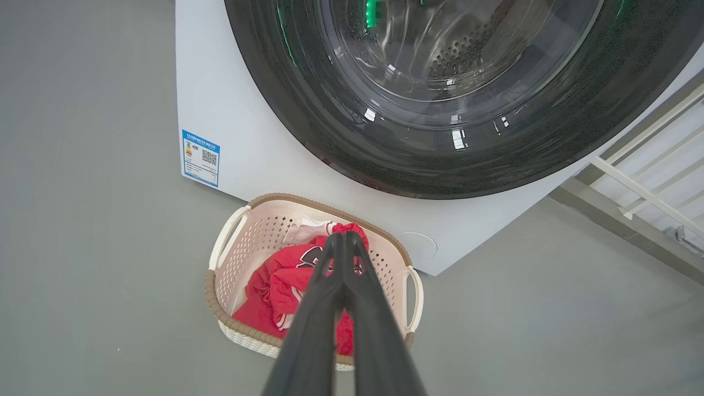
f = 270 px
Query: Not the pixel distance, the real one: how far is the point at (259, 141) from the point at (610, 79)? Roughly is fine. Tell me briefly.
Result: Measured point to point, the point at (259, 141) and the point at (610, 79) are 17in apart.
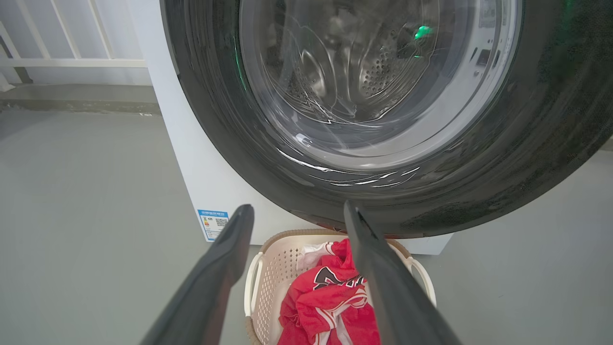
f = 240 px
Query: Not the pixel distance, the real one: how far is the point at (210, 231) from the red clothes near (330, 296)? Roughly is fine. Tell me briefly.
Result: Measured point to point, the point at (210, 231) and the red clothes near (330, 296) are 12in apart.
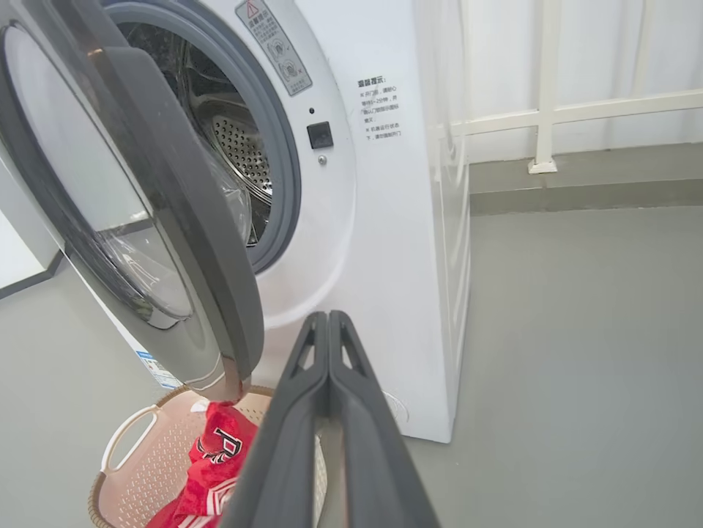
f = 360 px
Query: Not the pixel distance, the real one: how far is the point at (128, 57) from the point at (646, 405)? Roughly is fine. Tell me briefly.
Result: Measured point to point, the point at (128, 57) and the point at (646, 405) are 26in apart.
